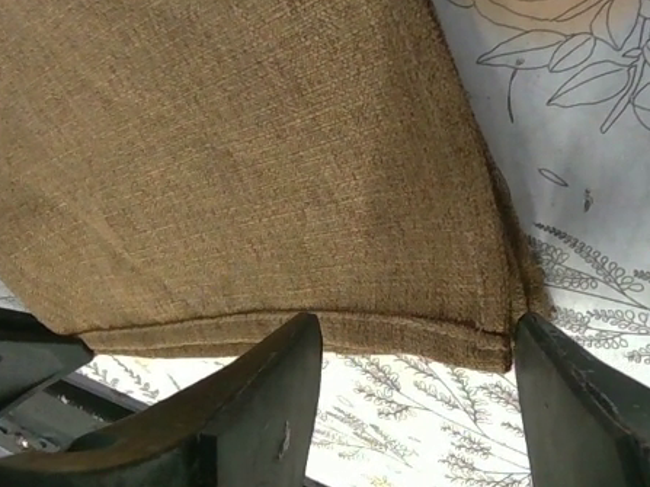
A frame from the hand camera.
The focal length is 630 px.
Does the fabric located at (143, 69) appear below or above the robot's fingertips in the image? above
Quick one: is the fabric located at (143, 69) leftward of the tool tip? yes
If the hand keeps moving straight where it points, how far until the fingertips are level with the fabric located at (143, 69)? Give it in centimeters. about 6.9 cm
